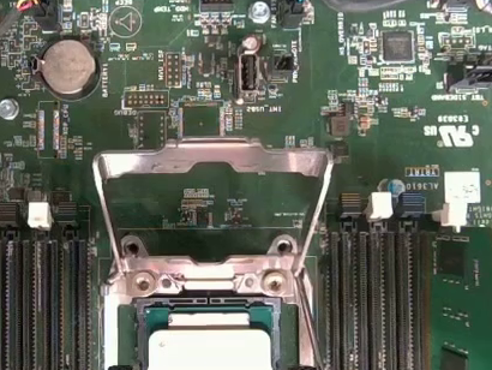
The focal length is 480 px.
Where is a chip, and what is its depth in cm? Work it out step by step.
Pixel: (396, 42)
Edge pixels: (382, 46), (413, 46)
Span in pixels = 413 - 382 = 31 px
Actual span ≈ 1.2 cm
Depth = focal length * actual span / span in pixels = 480 * 1.2 / 31 = 18.6 cm
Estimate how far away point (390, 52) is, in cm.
17.7
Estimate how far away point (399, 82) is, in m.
0.177
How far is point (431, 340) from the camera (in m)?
0.165
